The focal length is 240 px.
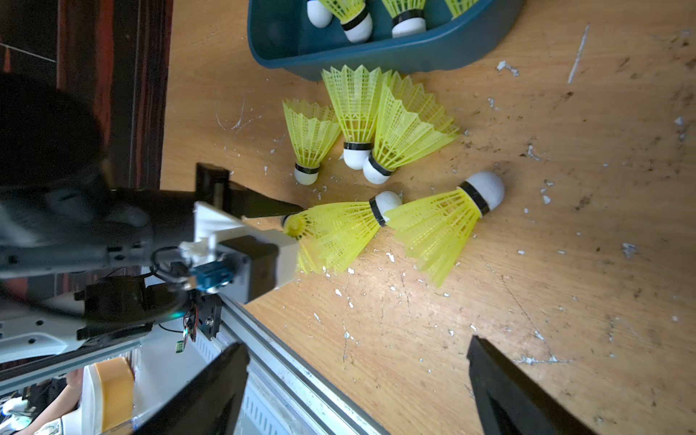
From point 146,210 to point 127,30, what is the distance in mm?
613

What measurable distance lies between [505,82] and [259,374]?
16.19 inches

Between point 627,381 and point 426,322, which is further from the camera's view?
point 426,322

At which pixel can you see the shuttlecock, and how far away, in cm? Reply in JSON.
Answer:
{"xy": [336, 232], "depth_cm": 22.5}

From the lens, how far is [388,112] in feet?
0.555

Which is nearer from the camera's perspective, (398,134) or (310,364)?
(398,134)

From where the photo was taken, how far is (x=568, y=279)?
15.1 centimetres

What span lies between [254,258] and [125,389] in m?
0.872

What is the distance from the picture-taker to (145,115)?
592 millimetres

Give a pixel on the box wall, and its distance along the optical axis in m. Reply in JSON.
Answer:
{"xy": [376, 57], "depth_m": 0.167}

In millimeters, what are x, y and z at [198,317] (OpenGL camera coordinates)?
(-258, -161, -415)

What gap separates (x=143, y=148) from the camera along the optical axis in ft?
1.984

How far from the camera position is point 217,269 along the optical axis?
137 mm

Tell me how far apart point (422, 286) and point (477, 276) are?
0.044 metres

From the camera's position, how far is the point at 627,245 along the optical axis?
0.449ft

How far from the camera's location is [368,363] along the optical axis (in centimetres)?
23.7

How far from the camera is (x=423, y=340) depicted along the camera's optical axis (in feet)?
0.671

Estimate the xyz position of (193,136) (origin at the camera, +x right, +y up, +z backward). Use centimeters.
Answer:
(-30.0, 14.2, -46.5)

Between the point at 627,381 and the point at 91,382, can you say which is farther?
the point at 91,382
